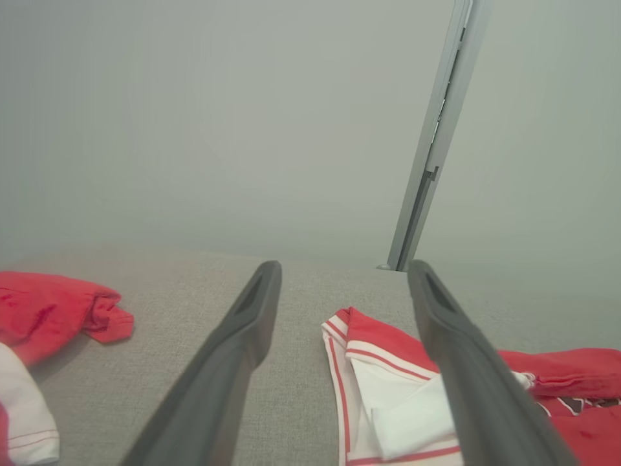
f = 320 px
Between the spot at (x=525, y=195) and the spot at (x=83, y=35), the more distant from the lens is the spot at (x=525, y=195).
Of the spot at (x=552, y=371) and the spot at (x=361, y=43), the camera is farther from the spot at (x=361, y=43).
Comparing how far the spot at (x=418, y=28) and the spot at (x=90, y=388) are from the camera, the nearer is the spot at (x=90, y=388).
